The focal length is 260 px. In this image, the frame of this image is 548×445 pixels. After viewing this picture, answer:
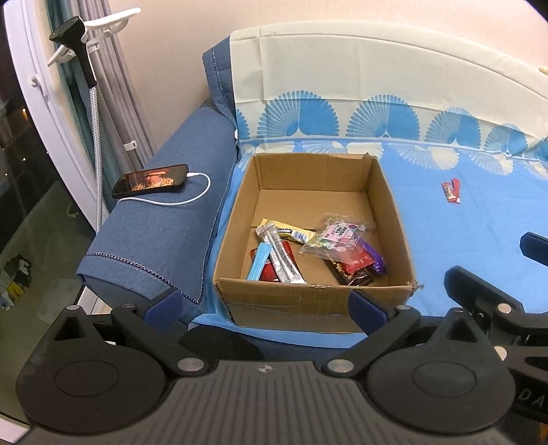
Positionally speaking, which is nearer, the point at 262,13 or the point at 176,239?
the point at 176,239

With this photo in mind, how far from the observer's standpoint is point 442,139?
707 mm

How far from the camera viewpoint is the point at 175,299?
0.414 ft

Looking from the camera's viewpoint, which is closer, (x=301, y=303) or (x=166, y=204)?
(x=301, y=303)

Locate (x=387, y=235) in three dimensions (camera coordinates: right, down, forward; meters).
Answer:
(0.212, 0.011, 0.414)

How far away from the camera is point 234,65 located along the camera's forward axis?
2.151 feet

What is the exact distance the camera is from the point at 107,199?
85.5 centimetres

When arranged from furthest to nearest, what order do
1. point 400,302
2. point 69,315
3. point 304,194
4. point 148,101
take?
1. point 148,101
2. point 304,194
3. point 400,302
4. point 69,315

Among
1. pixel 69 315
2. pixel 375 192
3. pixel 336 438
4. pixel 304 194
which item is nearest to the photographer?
pixel 336 438

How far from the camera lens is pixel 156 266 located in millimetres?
349

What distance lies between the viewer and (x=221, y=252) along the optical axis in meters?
0.363

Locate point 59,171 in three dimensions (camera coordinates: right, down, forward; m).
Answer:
(-0.876, -0.242, 0.786)

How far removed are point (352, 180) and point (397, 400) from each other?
56.0 centimetres

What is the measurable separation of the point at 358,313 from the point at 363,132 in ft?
2.532

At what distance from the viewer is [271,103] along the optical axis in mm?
726

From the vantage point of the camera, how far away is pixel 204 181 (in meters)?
0.485

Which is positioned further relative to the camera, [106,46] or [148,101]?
[148,101]

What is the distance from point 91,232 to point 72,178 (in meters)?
0.302

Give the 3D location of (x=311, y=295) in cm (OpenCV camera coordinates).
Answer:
(5.6, 8.6, 31.6)

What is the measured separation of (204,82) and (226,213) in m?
0.621

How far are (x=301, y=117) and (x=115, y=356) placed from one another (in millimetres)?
805

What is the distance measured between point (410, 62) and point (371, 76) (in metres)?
0.152

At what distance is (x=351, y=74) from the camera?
25.42 inches
